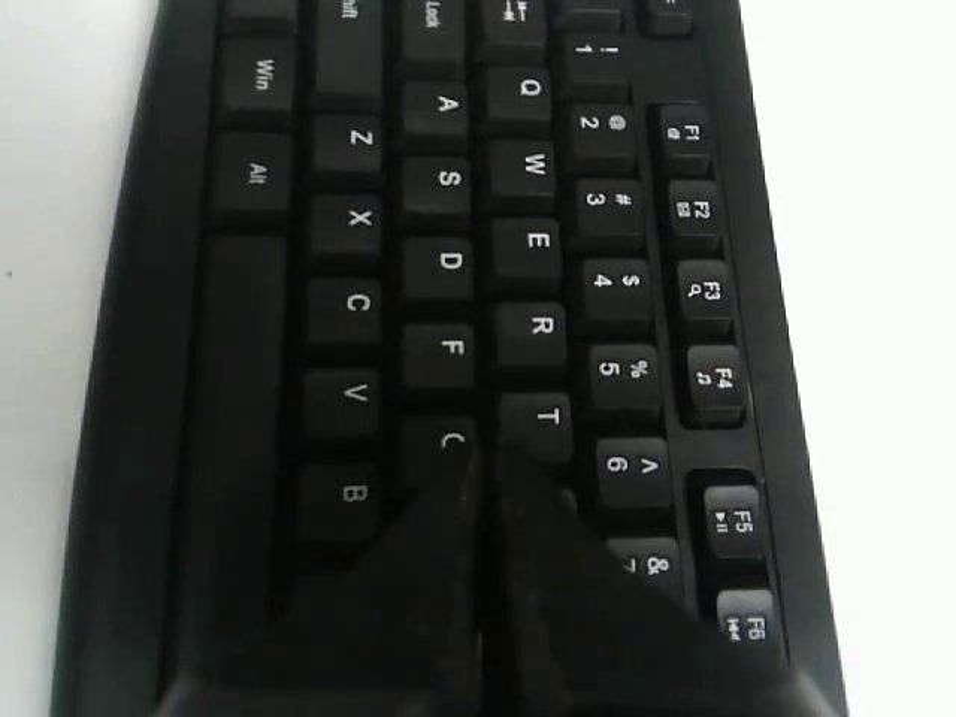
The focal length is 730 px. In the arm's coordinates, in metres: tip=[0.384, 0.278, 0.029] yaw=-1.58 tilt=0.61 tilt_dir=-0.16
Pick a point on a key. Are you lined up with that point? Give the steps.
Key: pixel (350, 38)
Going straight down, the gripper lands at: (472, 531)
Error right in the image ≈ -0.029 m
Error up in the image ≈ 0.108 m
Image right, in the arm's axes = (cos(yaw), sin(yaw)) = (cos(-1.58), sin(-1.58)) = (-0.009, -1.000)
Image up, in the arm's axes = (-sin(yaw), cos(yaw)) = (1.000, -0.009)
Move = error right × image right + error up × image up = -0.029 × (-0.009, -1.000) + 0.108 × (1.000, -0.009) = (0.108, 0.028) m
Goal = tip + move = (0.384, 0.278) + (0.108, 0.028) = (0.492, 0.306) m
Distance to move = √(0.108² + 0.028²) = 0.112 m
Lined up (within 0.02 m)? 0.112 ≥ 0.02, so no
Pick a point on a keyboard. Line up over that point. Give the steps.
Keyboard: pixel (423, 230)
Going straight down, the gripper lands at: (472, 531)
Error right in the image ≈ -0.012 m
Error up in the image ≈ 0.062 m
Image right, in the arm's axes = (cos(yaw), sin(yaw)) = (cos(-1.58), sin(-1.58)) = (-0.009, -1.000)
Image up, in the arm's axes = (-sin(yaw), cos(yaw)) = (1.000, -0.009)
Move = error right × image right + error up × image up = -0.012 × (-0.009, -1.000) + 0.062 × (1.000, -0.009) = (0.062, 0.011) m
Goal = tip + move = (0.384, 0.278) + (0.062, 0.011) = (0.446, 0.289) m
Distance to move = √(0.062² + 0.011²) = 0.063 m
Lined up before the move (within 0.02 m)? 0.063 ≥ 0.02, so no
